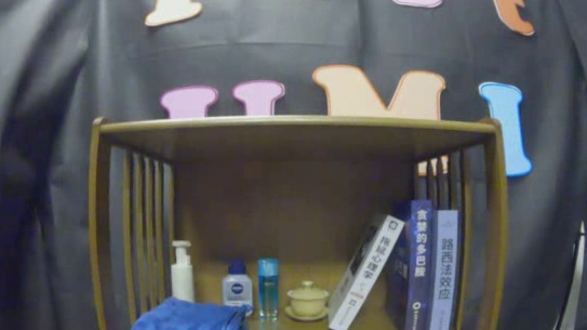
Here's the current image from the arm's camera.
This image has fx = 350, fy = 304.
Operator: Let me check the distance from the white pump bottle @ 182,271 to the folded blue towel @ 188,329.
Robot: 239 millimetres.
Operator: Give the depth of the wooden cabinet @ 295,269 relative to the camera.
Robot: 943 millimetres.
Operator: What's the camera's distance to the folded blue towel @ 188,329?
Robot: 574 millimetres.
